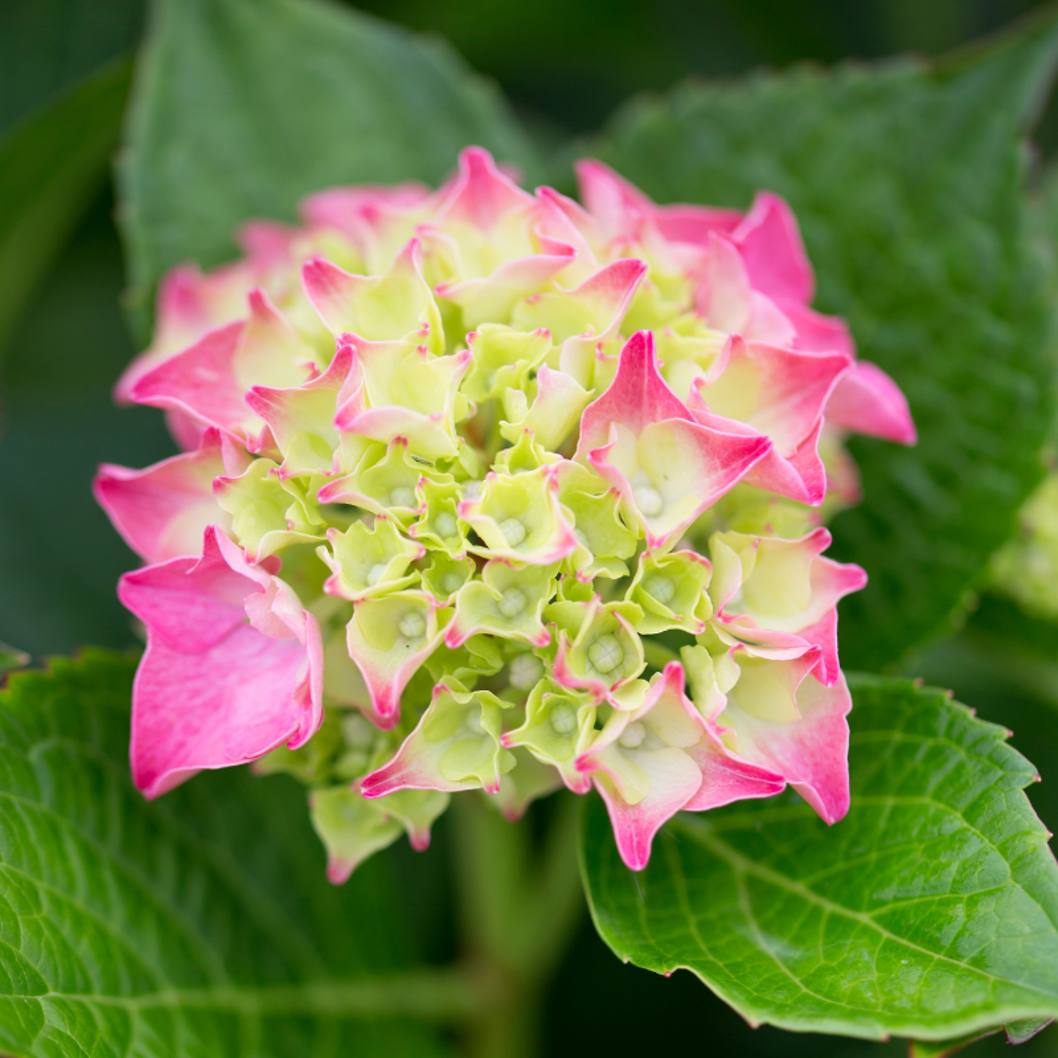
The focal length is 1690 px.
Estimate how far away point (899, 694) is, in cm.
19.4
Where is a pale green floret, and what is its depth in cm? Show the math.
Position in the image: (390, 482)
Edges: (329, 486), (451, 476)
Apparent size = sqrt((451 - 329)^2 + (486 - 476)^2) = 122 px
Real size ≈ 1.3 cm
Depth = focal length * real size / apparent size = 1690 * 1.3 / 122 = 18.0 cm
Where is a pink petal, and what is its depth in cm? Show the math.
Position in the image: (217, 667)
Edges: (209, 767), (228, 542)
Apparent size = sqrt((228 - 209)^2 + (767 - 542)^2) = 226 px
Real size ≈ 2.4 cm
Depth = focal length * real size / apparent size = 1690 * 2.4 / 226 = 17.9 cm
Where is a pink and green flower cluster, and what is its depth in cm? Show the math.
Position in the image: (499, 505)
Edges: (128, 538), (909, 439)
Apparent size = sqrt((909 - 128)^2 + (538 - 439)^2) = 787 px
Real size ≈ 8.4 cm
Depth = focal length * real size / apparent size = 1690 * 8.4 / 787 = 18.0 cm
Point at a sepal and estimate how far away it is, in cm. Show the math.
Position in the image: (448, 747)
Edges: (365, 796), (505, 706)
Apparent size = sqrt((505 - 365)^2 + (796 - 706)^2) = 166 px
Real size ≈ 1.7 cm
Depth = focal length * real size / apparent size = 1690 * 1.7 / 166 = 17.3 cm
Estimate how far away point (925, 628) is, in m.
0.229
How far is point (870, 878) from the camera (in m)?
0.182
